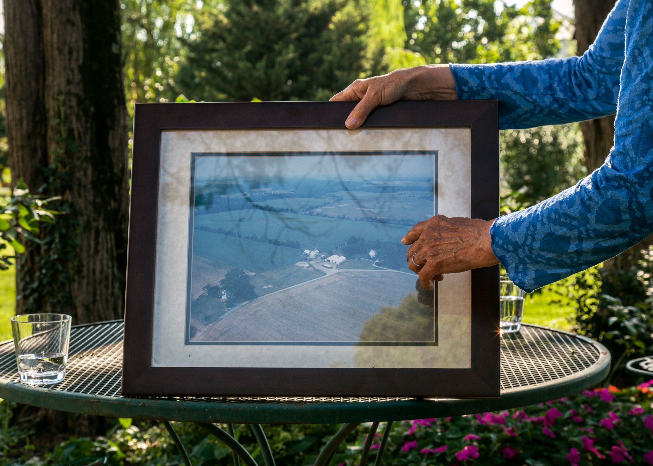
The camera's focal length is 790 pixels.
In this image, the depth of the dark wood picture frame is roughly one hundred six centimetres.
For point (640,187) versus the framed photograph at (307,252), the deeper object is the framed photograph at (307,252).
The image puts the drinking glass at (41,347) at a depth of one hundred twenty-one centimetres.
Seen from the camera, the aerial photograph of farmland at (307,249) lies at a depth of one hundred eleven centimetres.
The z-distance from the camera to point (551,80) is one hundred twenty-two centimetres.
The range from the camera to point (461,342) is one hundred seven centimetres.
